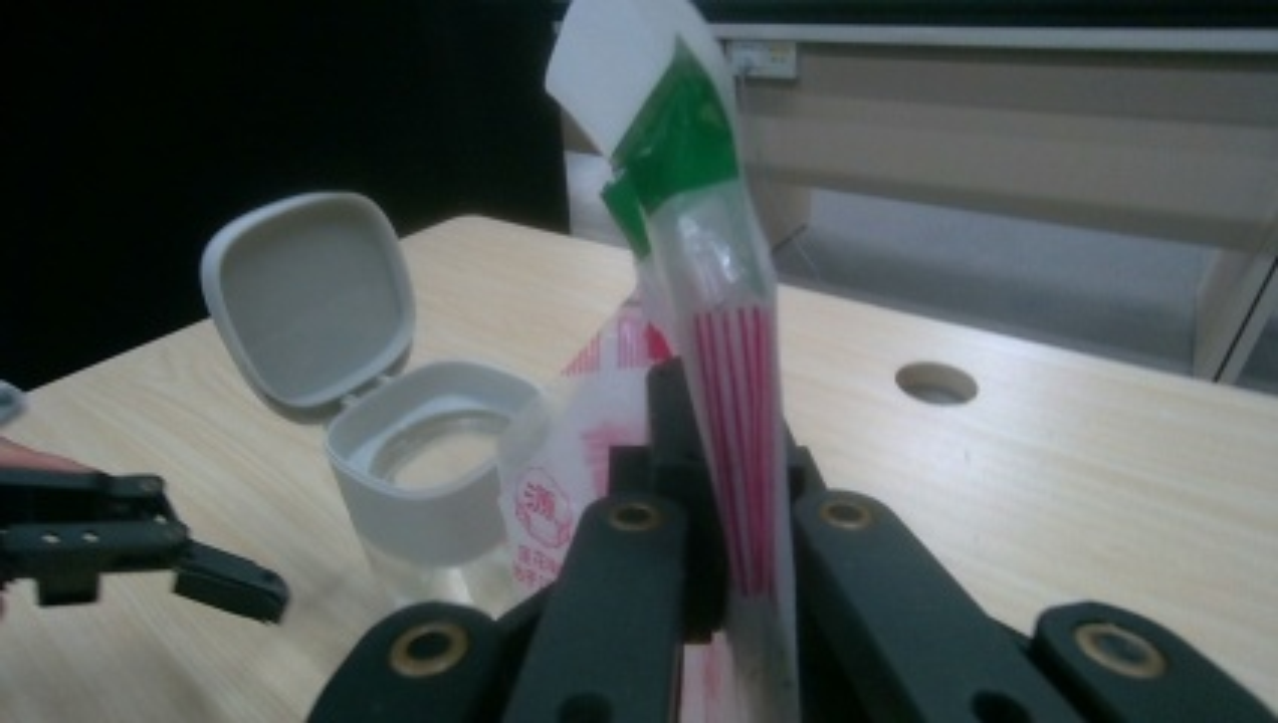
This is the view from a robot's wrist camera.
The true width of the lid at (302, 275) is 7.4 cm.
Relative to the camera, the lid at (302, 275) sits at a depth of 24.3 cm.
